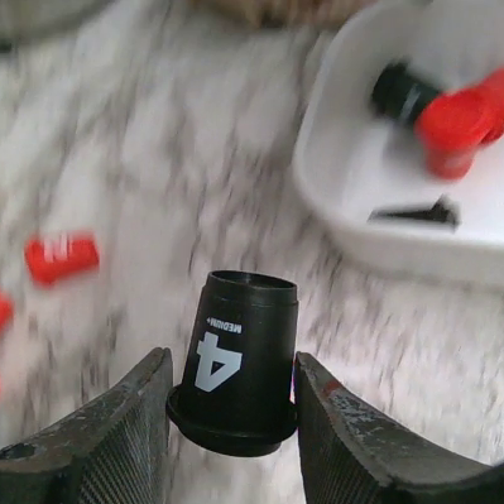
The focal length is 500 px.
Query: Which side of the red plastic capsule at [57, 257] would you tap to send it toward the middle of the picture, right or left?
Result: Left
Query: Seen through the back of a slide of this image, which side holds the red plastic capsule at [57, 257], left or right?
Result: Right
